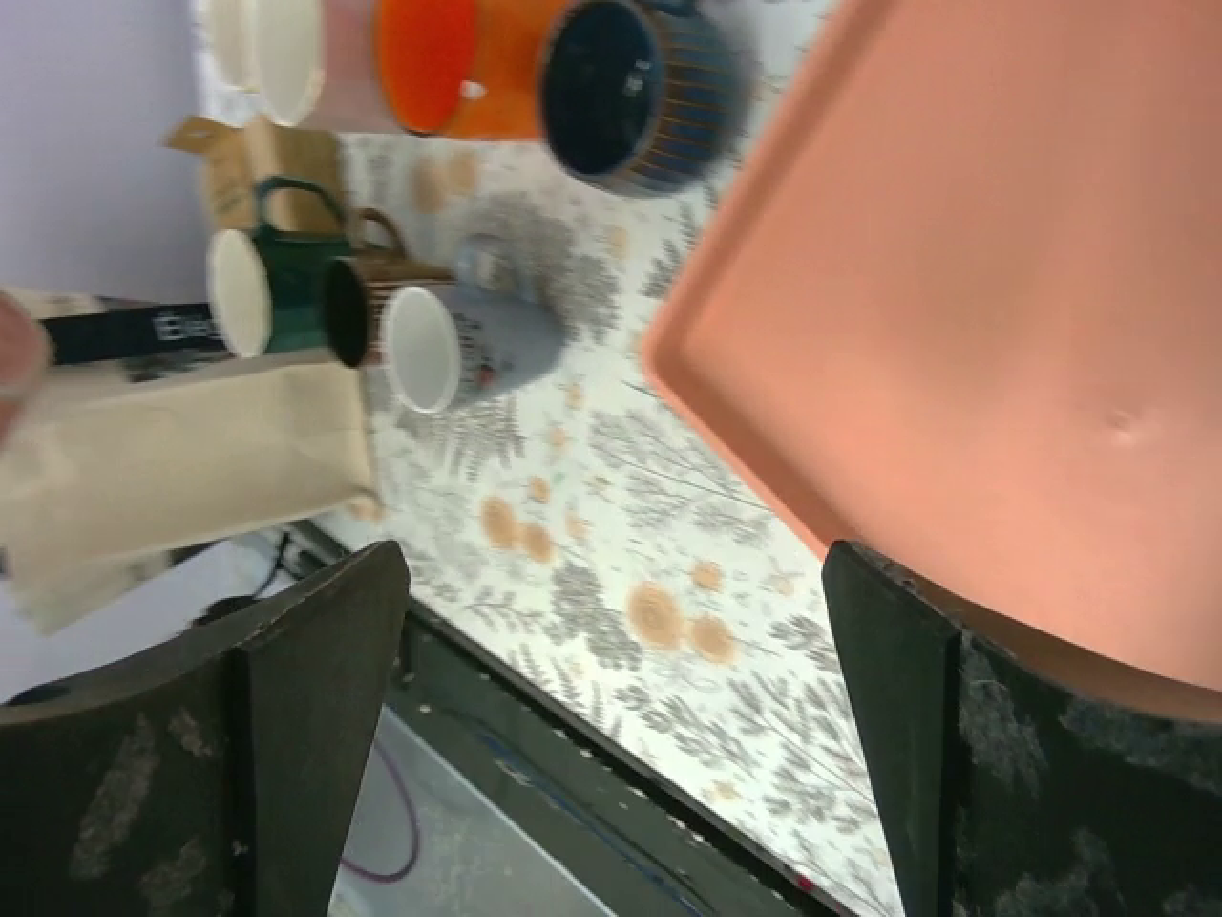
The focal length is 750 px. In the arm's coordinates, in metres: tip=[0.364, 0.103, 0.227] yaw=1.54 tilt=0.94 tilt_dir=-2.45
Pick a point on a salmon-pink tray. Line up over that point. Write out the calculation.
Salmon-pink tray: at (940, 325)
Going straight down, the gripper lands at: (959, 429)
Gap right in the picture ≈ -0.010 m
Gap up in the picture ≈ 0.040 m
Picture right, in the arm's axes = (cos(yaw), sin(yaw)) = (cos(1.54), sin(1.54)) = (0.031, 1.000)
Picture up, in the arm's axes = (-sin(yaw), cos(yaw)) = (-1.000, 0.031)
Move = gap right × picture right + gap up × picture up = -0.010 × (0.031, 1.000) + 0.040 × (-1.000, 0.031) = (-0.040, -0.009) m
Goal = tip + move = (0.364, 0.103) + (-0.040, -0.009) = (0.324, 0.094) m
Distance to move = √((-0.040)² + (-0.009)²) = 0.041 m
Lined up to begin with (within 0.02 m)? 0.041 ≥ 0.02, so no
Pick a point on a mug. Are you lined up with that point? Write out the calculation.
Mug: at (638, 81)
Going straight down, the gripper lands at: (959, 429)
Gap right in the picture ≈ -0.164 m
Gap up in the picture ≈ 0.156 m
Picture right, in the arm's axes = (cos(yaw), sin(yaw)) = (cos(1.54), sin(1.54)) = (0.031, 1.000)
Picture up, in the arm's axes = (-sin(yaw), cos(yaw)) = (-1.000, 0.031)
Move = gap right × picture right + gap up × picture up = -0.164 × (0.031, 1.000) + 0.156 × (-1.000, 0.031) = (-0.161, -0.159) m
Goal = tip + move = (0.364, 0.103) + (-0.161, -0.159) = (0.203, -0.056) m
Distance to move = √((-0.161)² + (-0.159)²) = 0.226 m
Lined up (within 0.02 m)? 0.226 ≥ 0.02, so no
